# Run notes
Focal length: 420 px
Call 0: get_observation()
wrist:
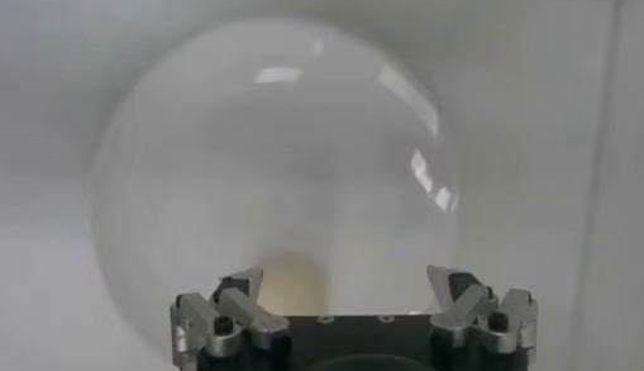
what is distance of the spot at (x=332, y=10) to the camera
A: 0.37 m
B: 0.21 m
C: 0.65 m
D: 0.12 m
A: 0.37 m
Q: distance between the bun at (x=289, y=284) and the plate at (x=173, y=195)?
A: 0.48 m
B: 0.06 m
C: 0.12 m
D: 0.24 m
C: 0.12 m
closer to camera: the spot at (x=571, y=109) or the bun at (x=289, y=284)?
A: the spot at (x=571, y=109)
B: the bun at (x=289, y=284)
B: the bun at (x=289, y=284)
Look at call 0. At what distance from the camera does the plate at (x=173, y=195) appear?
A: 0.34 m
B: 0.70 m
A: 0.34 m
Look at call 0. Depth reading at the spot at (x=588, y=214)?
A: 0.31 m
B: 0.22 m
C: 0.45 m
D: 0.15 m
C: 0.45 m
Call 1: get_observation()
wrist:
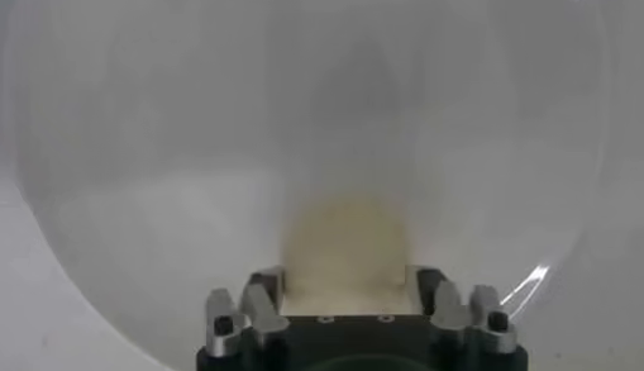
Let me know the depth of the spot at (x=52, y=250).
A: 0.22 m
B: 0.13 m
A: 0.22 m
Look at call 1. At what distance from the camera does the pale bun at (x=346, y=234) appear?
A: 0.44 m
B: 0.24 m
B: 0.24 m
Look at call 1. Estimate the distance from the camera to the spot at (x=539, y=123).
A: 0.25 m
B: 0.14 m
A: 0.25 m
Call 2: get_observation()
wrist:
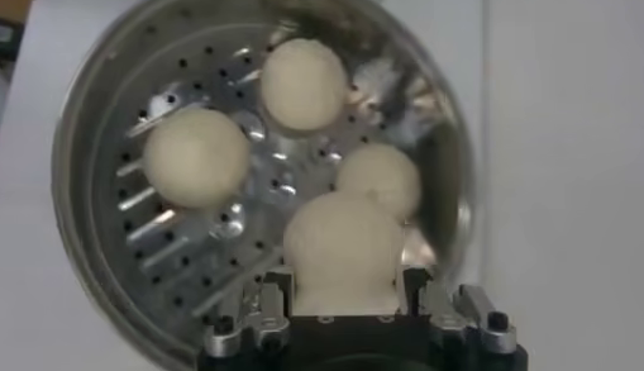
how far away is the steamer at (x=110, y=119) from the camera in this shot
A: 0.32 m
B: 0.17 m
A: 0.32 m
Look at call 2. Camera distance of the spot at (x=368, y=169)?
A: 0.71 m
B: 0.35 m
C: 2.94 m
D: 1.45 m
B: 0.35 m
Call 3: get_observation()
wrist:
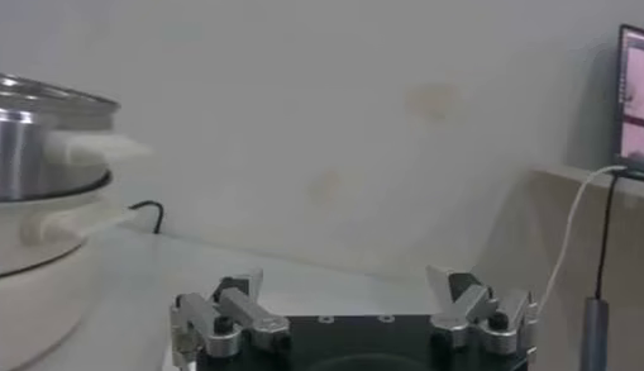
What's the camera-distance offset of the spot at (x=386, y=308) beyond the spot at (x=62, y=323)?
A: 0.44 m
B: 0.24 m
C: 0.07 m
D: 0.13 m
B: 0.24 m
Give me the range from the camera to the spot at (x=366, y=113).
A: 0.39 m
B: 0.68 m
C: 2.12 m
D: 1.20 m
B: 0.68 m
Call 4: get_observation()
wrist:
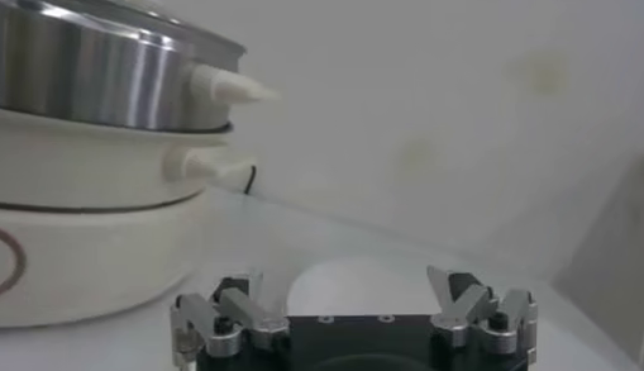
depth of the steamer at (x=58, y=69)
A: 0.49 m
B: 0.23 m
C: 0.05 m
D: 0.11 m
B: 0.23 m
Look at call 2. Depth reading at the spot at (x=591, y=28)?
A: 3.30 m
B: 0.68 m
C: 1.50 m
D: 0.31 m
B: 0.68 m
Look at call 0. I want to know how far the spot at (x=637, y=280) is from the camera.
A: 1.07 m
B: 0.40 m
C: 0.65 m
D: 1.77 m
B: 0.40 m
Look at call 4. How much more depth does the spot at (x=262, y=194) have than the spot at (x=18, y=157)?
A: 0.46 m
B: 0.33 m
A: 0.46 m
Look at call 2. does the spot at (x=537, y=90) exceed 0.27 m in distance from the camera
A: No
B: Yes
B: Yes
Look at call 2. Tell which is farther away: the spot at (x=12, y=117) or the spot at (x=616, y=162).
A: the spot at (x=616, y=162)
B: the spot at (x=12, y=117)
A: the spot at (x=616, y=162)
